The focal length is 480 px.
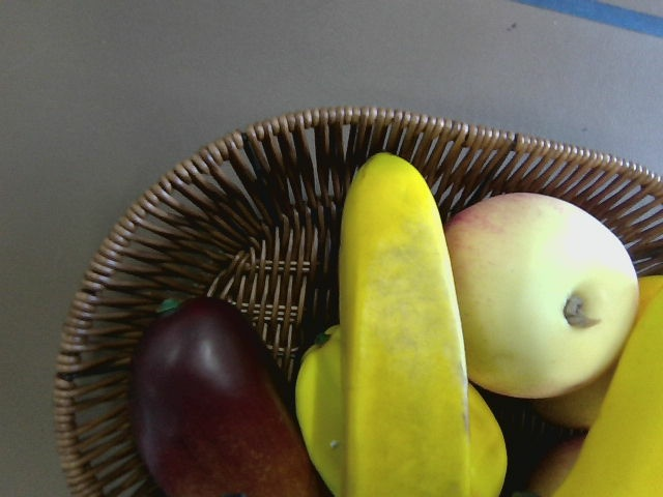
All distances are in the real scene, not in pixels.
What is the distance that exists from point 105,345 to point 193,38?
0.451ft

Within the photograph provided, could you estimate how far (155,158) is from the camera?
21.7cm

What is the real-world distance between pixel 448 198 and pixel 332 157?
6.0cm

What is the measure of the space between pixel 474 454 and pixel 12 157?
22.6 cm

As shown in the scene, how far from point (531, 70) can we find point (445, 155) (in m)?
0.09

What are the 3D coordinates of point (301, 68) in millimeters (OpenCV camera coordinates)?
(-14, -83, 224)

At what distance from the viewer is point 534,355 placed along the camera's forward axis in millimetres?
166

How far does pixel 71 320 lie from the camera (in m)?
0.17

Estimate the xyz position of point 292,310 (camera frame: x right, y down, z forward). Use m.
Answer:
(-0.018, 0.029, 0.221)

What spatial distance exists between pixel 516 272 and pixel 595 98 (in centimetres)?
13.9

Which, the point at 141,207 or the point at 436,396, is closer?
the point at 436,396

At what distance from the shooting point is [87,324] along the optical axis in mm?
176

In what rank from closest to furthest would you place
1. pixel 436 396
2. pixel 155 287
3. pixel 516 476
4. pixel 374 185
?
1. pixel 436 396
2. pixel 374 185
3. pixel 155 287
4. pixel 516 476

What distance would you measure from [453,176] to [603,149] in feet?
0.33

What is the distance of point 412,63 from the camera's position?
0.759 feet

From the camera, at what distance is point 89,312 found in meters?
0.17

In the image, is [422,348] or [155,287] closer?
[422,348]

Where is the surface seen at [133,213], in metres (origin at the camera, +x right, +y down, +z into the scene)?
(-0.072, -0.012, 0.173)

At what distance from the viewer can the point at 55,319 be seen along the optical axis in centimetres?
21.6

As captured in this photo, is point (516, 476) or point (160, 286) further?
point (516, 476)

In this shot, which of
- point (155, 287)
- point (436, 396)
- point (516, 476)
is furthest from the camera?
point (516, 476)

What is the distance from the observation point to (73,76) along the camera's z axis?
0.688 ft

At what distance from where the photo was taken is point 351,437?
0.15 m
